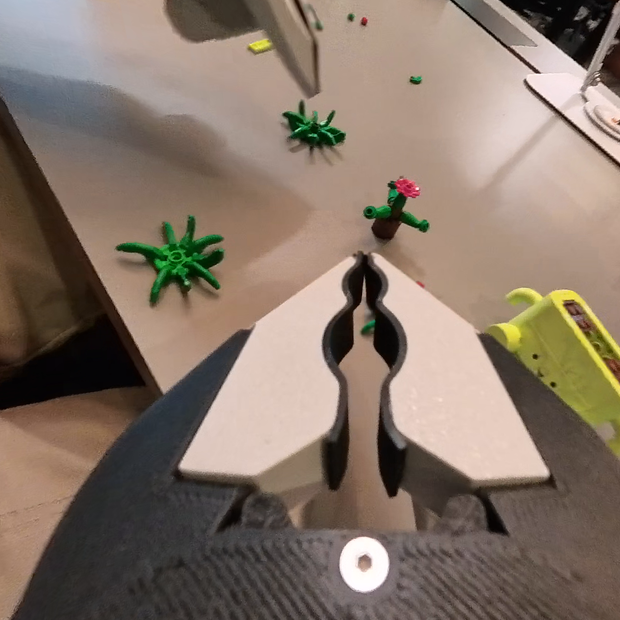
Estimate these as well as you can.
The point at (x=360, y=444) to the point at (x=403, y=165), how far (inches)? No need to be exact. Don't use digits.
eight inches
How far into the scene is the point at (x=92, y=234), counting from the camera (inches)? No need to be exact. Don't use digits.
eight inches
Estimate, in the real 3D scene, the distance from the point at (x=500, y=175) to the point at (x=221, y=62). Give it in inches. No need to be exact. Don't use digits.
nine inches
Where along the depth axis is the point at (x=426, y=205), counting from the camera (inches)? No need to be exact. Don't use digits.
eleven inches
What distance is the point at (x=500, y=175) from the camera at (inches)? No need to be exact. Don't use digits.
thirteen inches
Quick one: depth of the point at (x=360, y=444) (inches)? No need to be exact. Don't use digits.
seven inches
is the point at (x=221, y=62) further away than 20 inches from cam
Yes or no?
no
